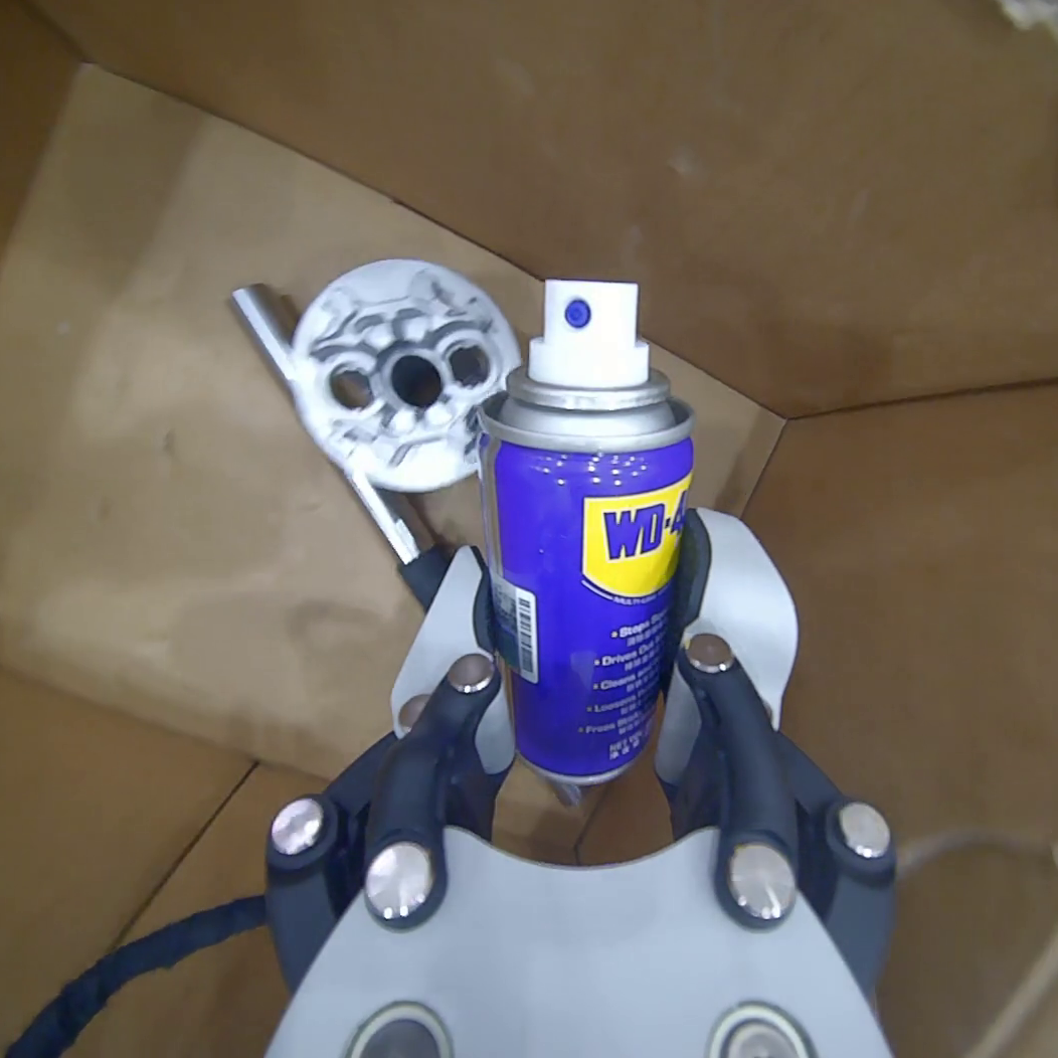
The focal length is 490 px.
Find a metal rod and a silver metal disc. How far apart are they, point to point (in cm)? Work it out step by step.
Metal rod: at (262, 326), depth ~ 15.2 cm
Silver metal disc: at (400, 374), depth ~ 13.1 cm
Difference in the image plane ~ 6.0 cm
Depth difference = 15.2 - 13.1 = 2.1 cm
Distance = sqrt(difference in the image plane**2 + depth difference**2) = sqrt(6.0**2 + 2.1**2) = 6.4 cm
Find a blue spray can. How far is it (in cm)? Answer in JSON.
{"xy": [586, 500], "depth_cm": 8.6}
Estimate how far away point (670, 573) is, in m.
0.102
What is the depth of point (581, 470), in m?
0.084
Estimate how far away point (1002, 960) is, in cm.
7.1
